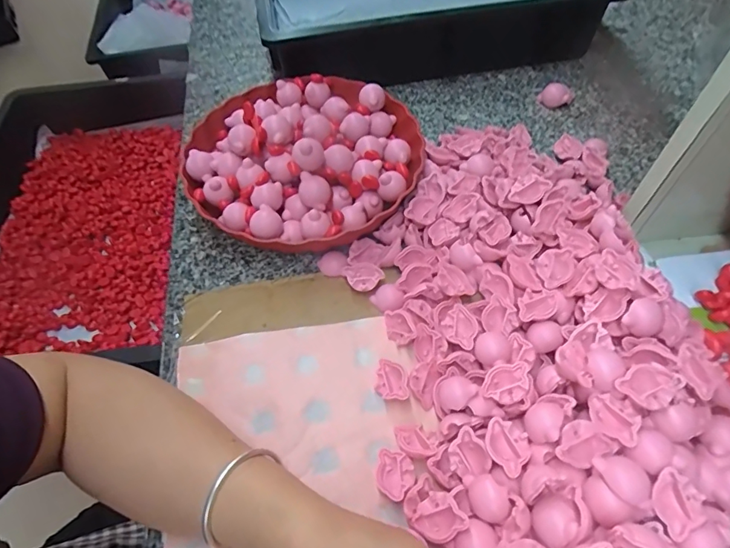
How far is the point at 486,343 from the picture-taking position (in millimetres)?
358

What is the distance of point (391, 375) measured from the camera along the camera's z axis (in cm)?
36.2

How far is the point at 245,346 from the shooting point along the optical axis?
1.262 feet

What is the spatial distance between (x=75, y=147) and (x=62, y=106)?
0.071 meters

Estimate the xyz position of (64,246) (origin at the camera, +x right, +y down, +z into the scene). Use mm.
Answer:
(-484, -44, 738)

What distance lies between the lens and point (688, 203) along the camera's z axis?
0.384 m

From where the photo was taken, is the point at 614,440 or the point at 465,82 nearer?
the point at 614,440

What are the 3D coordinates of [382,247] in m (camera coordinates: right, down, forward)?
(0.017, -0.026, 0.441)

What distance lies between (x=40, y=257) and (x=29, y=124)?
29.9cm

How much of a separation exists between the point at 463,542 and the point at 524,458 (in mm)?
64

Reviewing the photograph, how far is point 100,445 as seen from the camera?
0.288 metres

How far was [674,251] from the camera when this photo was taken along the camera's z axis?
0.423 meters

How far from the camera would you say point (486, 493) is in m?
0.293

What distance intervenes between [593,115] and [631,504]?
44.5 cm

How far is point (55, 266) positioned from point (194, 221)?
0.395 meters

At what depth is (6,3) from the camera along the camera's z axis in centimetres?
189.5

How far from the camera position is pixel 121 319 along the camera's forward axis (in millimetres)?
677

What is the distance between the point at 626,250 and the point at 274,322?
294 mm

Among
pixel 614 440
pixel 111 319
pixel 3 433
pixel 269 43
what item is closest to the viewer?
pixel 3 433

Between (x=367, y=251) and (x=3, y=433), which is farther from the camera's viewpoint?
(x=367, y=251)

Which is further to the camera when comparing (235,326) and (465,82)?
(465,82)

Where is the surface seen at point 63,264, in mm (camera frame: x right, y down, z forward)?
(-473, -15, 720)

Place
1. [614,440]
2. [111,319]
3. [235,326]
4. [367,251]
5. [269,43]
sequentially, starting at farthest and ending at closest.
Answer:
[111,319] > [269,43] > [367,251] > [235,326] > [614,440]
